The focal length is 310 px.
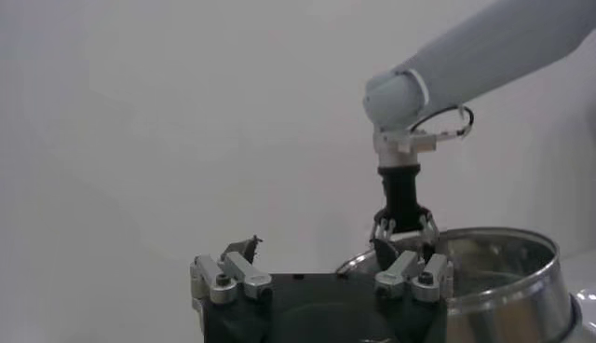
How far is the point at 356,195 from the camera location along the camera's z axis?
0.73m

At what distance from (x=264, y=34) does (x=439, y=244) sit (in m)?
0.56

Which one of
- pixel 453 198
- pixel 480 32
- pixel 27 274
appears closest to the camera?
pixel 480 32

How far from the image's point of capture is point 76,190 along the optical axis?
2.037 feet

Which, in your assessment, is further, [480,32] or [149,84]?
[149,84]

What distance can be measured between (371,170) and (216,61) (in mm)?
431

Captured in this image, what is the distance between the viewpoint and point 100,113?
0.62m

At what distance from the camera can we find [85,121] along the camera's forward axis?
2.034 ft

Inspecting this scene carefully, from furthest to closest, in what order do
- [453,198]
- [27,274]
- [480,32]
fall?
[453,198] > [27,274] > [480,32]

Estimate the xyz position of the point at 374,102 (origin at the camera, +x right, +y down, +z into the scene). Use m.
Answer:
(0.103, -0.095, 0.417)

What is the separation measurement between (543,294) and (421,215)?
0.615ft

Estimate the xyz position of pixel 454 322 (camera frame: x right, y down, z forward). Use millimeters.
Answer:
(150, 143, 293)

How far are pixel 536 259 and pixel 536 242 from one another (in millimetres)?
27

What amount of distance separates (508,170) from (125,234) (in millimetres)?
959

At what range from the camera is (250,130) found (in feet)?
2.24

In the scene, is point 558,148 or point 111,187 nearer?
point 111,187

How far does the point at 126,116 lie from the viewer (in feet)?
2.08

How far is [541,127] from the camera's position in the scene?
84.5cm

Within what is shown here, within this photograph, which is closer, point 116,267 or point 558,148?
point 116,267

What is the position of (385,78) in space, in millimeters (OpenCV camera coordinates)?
(117, -128, 417)

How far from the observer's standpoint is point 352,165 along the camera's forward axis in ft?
2.40

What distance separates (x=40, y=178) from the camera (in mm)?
608

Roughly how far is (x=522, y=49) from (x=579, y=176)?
79.2 centimetres
